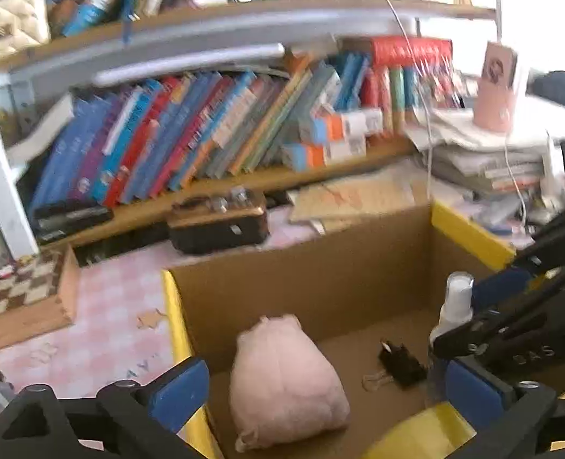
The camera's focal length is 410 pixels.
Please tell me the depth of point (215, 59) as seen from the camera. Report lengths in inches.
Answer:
23.6
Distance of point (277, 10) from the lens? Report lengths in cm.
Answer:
56.6
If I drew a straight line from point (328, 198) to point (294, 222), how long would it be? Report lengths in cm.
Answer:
7.7
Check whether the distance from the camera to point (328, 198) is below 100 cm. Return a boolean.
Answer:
True
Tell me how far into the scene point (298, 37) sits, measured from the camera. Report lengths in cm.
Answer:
72.2
